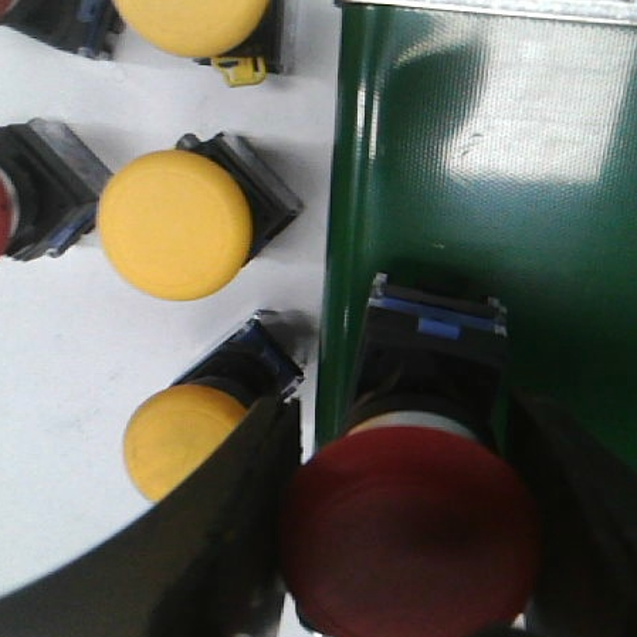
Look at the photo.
Taking horizontal pixel position as a number rising toward the right, does the red button seen at [410, 524] score lower than the yellow button seen at [175, 214]? Answer in JSON.
Answer: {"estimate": "no"}
If the robot collected items in top-down order as shown in the photo, which of the red button seen at [410, 524] or the yellow button seen at [175, 214] would be collected earlier? Answer in JSON.
Answer: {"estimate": "the yellow button"}
Is the horizontal gap from the orange-yellow mushroom-capped button seen at [183, 423] to the left edge bigger than half the image width? Answer in JSON.
Answer: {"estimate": "no"}
For the red button seen at [410, 524] and the orange-yellow mushroom-capped button seen at [183, 423] to be equally far from the camera by moving only the orange-yellow mushroom-capped button seen at [183, 423], should the orange-yellow mushroom-capped button seen at [183, 423] go away from the camera or toward the camera? Answer in JSON.
Answer: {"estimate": "toward the camera"}
Cutting the photo along a vertical line between the orange-yellow mushroom-capped button seen at [183, 423] and the red button seen at [410, 524], which half, right or left, would the red button seen at [410, 524] end up in? Answer in JSON.
Answer: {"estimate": "right"}
